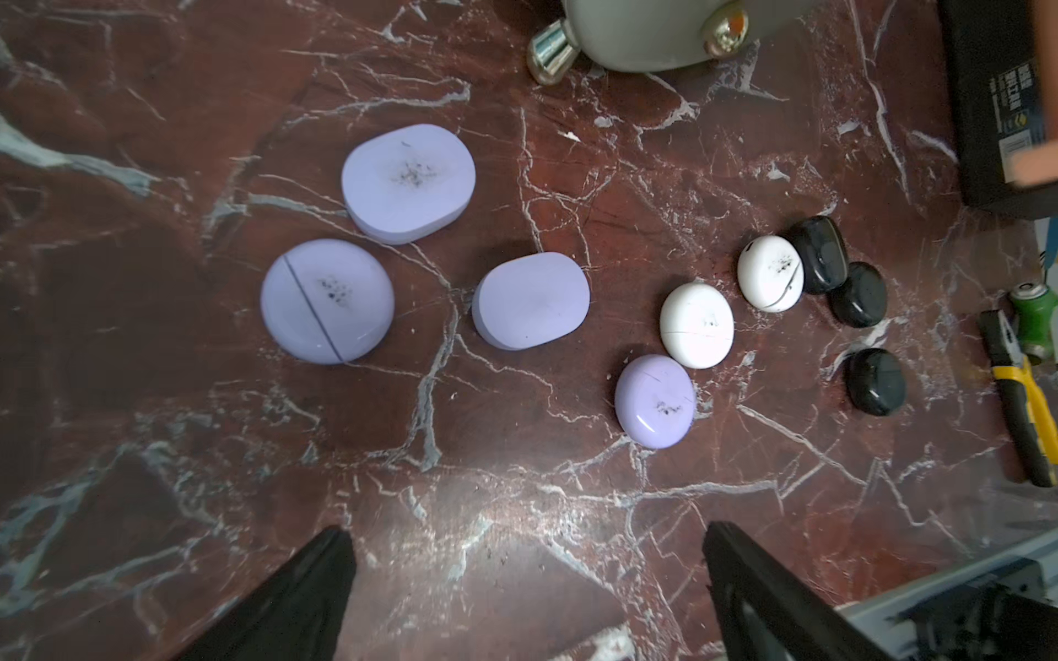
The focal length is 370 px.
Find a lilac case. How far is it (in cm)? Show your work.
Location: (530, 297)
Endpoints: (473, 318), (587, 283)
Size in pixels = √((587 - 473)² + (318 - 283)²) = 119 px
Actual size ≈ 6.0 cm
Distance = focal length × actual size / size in pixels = 370 × 6.0 / 119 = 18.7 cm
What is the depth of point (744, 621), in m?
0.081
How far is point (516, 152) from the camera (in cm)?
21.1
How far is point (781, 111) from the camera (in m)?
0.299
